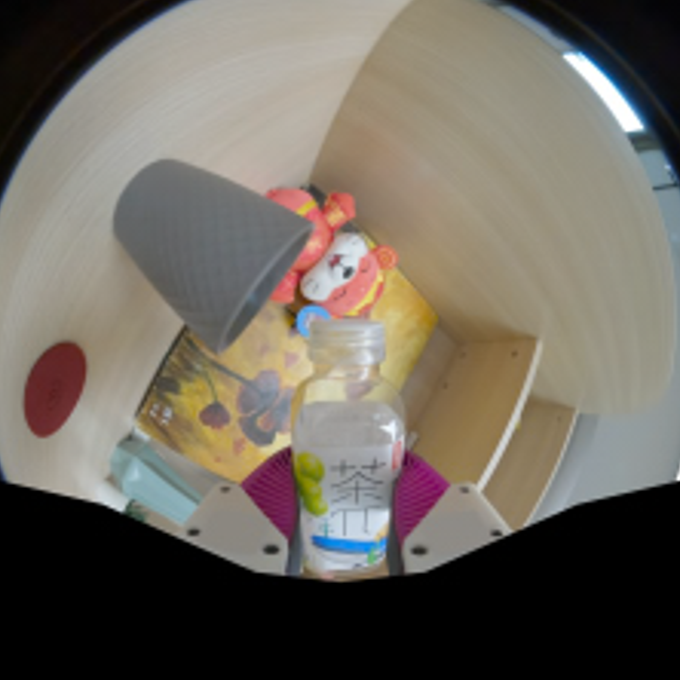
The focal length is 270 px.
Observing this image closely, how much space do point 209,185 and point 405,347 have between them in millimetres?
491

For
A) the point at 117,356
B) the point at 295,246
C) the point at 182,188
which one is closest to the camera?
the point at 182,188

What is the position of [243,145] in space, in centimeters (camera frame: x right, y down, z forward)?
(-8.1, -16.4, 16.9)

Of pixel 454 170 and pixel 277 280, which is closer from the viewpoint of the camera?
pixel 277 280

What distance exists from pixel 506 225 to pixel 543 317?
187mm

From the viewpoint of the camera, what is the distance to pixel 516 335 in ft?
1.469

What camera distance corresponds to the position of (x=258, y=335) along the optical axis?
39.4cm

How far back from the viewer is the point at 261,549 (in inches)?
2.39

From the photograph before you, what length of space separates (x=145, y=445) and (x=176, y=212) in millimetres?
413

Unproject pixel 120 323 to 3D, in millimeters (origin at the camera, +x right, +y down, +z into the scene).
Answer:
(-191, -14, 173)

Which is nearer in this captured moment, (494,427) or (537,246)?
(537,246)

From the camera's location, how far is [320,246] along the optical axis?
0.337 meters

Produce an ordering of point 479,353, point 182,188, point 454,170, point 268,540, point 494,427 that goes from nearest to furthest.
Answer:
point 268,540
point 182,188
point 454,170
point 494,427
point 479,353

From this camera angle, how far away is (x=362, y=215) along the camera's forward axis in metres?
0.436

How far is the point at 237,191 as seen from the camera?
0.334ft

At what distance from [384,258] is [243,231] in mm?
325

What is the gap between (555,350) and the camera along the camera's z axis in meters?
0.387

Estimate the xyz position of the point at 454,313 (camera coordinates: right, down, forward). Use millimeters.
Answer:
(244, -55, 532)

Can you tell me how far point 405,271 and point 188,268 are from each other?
1.534ft

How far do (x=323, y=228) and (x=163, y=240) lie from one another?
0.268 m

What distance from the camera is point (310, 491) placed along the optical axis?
10.8 centimetres

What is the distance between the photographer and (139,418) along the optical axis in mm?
311
